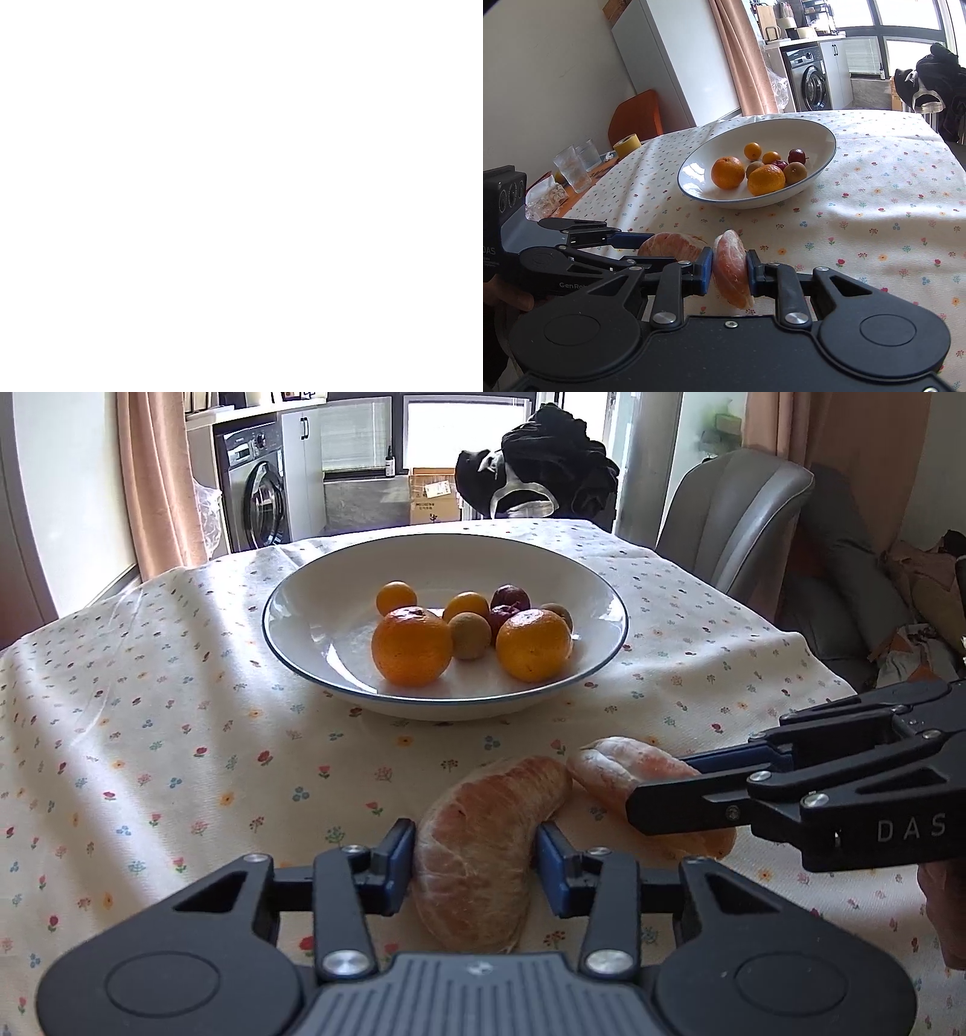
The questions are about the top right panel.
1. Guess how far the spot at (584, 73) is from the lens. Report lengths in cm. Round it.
Close to 102 centimetres.
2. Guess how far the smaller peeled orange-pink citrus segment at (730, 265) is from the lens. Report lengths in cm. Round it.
Looks like 12 centimetres.
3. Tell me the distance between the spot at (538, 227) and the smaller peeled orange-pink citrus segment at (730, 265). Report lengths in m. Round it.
They're about 0.20 metres apart.
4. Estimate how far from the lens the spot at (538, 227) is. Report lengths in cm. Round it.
About 16 centimetres.
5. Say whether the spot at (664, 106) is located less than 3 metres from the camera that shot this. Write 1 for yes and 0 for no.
1
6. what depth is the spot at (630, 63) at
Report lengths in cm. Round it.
111 centimetres.
